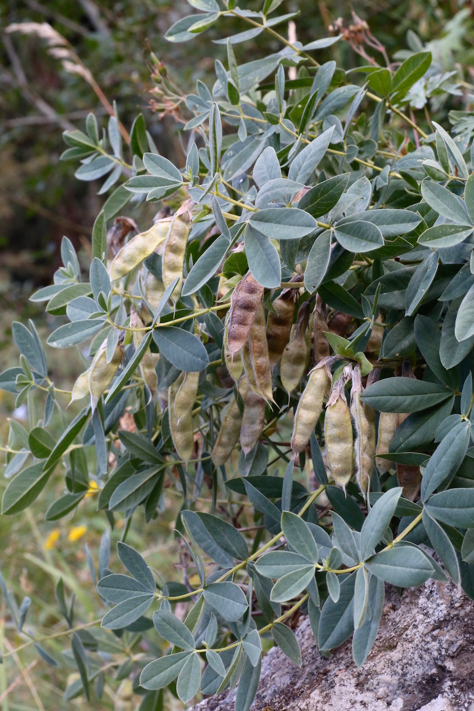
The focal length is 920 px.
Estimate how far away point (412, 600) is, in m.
0.644
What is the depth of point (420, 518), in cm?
59.1
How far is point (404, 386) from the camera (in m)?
0.602
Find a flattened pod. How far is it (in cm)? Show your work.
Pixel: (260, 355)
Endpoints: (260, 303), (265, 399)
Span in pixels = √((265 − 260)² + (399 − 303)²) = 96 px
True span ≈ 6.5 cm
Distance from the camera = focal length × true span ÷ span in pixels = 920 × 6.5 ÷ 96 = 62.3 cm
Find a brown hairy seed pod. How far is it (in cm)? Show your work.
Pixel: (361, 435)
Endpoints: (356, 365), (364, 496)
Span in pixels = √((364 − 356)² + (496 − 365)²) = 131 px
True span ≈ 8.6 cm
Distance from the camera = focal length × true span ÷ span in pixels = 920 × 8.6 ÷ 131 = 60.4 cm
